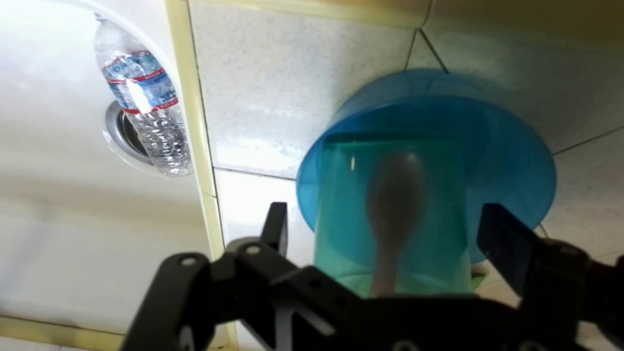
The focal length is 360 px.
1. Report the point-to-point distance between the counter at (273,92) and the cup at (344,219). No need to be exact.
About 0.08 metres, straight-line.
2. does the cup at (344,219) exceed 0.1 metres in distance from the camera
yes
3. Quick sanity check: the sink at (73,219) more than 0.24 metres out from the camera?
yes
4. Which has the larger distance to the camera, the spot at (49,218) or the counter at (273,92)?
That would be the spot at (49,218).
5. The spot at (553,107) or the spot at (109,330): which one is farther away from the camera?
The spot at (109,330) is more distant.
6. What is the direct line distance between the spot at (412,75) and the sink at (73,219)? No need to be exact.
0.63 metres or so.
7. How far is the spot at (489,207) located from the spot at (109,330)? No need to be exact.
Roughly 0.56 metres.
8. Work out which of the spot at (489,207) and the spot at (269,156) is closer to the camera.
Should be the spot at (489,207).
